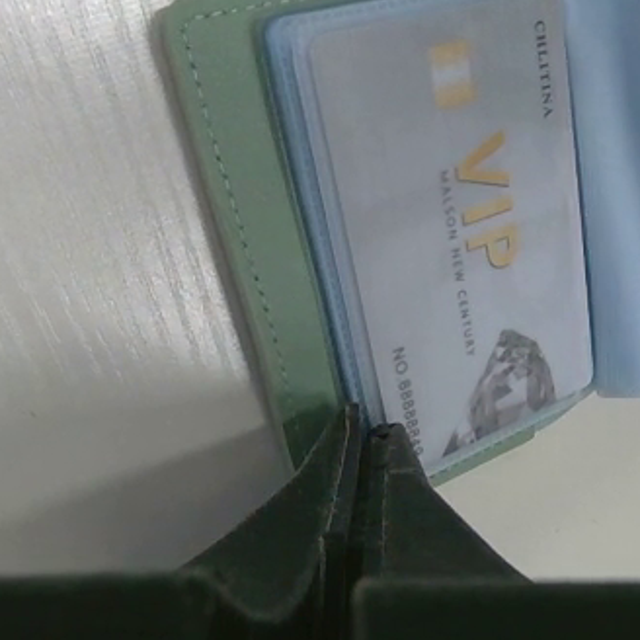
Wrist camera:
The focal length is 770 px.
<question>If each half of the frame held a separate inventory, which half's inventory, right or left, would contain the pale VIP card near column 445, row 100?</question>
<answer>Right.</answer>
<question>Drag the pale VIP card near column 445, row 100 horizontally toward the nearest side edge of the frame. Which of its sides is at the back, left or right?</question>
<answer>Left.</answer>
